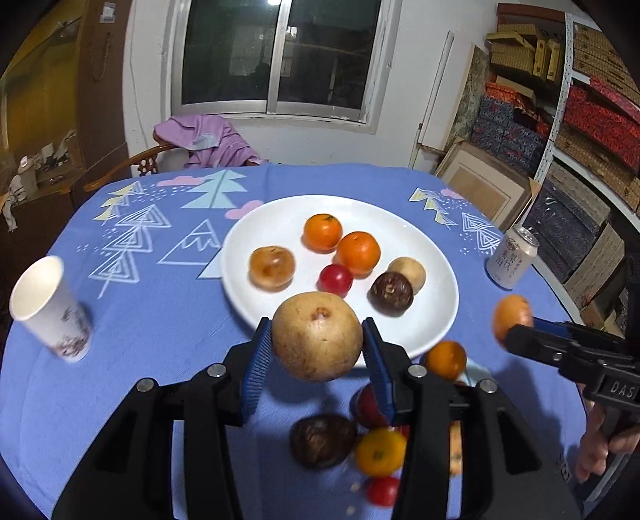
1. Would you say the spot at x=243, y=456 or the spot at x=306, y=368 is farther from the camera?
spot at x=243, y=456
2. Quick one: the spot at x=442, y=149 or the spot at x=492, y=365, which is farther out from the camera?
spot at x=442, y=149
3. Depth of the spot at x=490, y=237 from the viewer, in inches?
15.8
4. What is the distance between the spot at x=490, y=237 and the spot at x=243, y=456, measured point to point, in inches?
20.5
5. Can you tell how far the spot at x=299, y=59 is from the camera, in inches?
38.2
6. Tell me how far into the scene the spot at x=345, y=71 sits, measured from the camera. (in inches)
41.9
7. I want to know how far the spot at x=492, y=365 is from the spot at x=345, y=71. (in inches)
57.9
